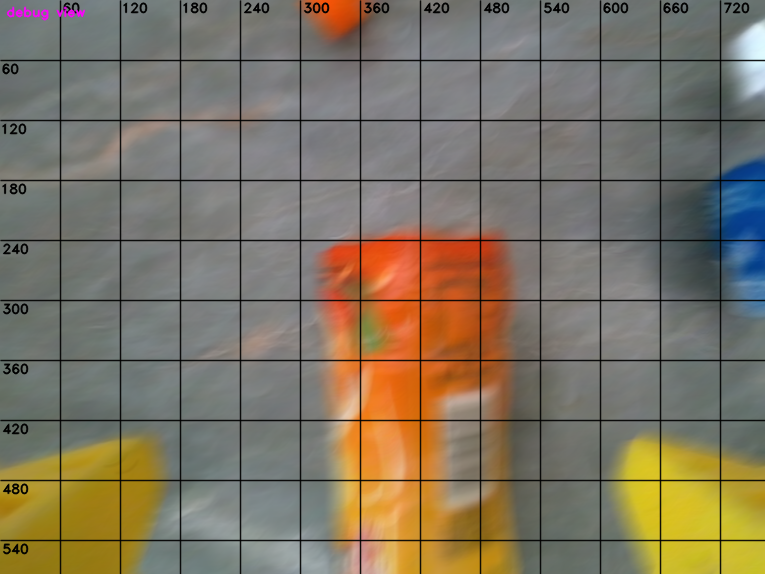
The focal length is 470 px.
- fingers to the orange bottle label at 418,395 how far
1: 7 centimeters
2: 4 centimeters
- 2: 4 centimeters
